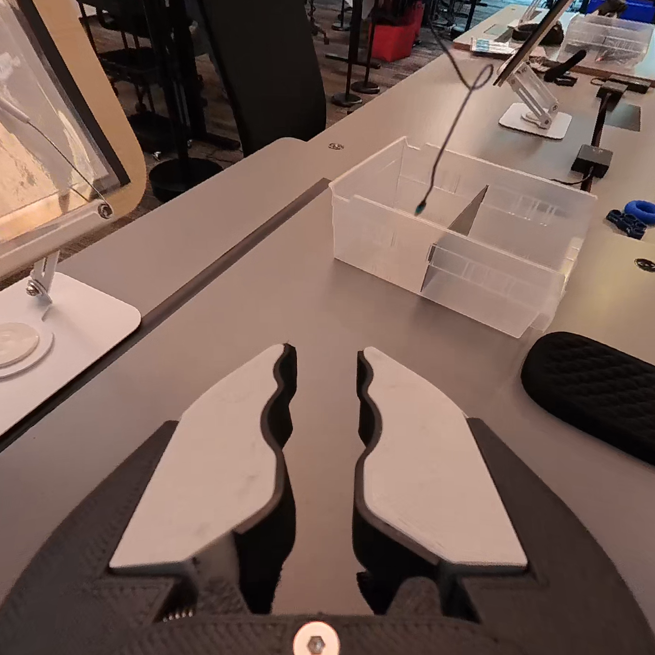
The image puts the grey table at column 247, row 315 at a depth of 0.464 metres.
From where the picture was taken, the surface at column 349, row 22 is about 5.231 metres away.
The surface at column 512, row 410 has a depth from the camera of 0.391 metres.
